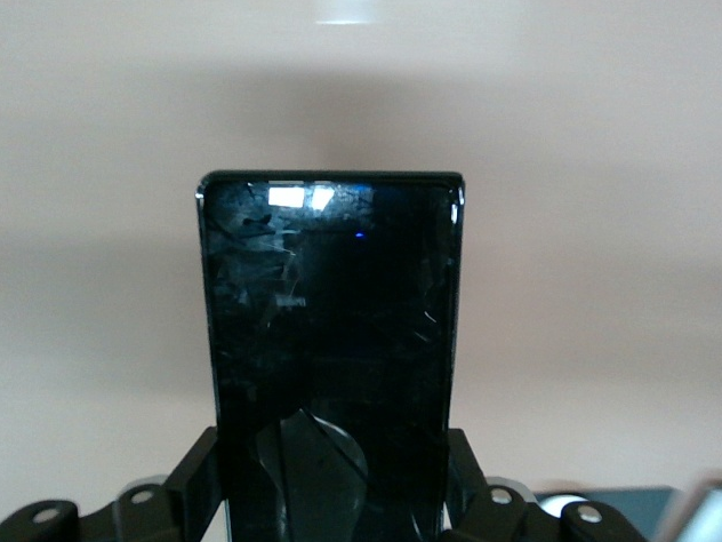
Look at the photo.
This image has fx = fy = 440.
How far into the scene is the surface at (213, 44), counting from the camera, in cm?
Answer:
It's roughly 23.2 centimetres from the lens.
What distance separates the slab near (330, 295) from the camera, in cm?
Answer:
It's about 12.1 centimetres away.
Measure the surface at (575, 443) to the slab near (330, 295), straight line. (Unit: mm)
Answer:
About 368 millimetres.
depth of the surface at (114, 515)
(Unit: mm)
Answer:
Roughly 104 millimetres from the viewpoint.
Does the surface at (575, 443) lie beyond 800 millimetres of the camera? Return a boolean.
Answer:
False
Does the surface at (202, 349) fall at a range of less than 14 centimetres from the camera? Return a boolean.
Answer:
False
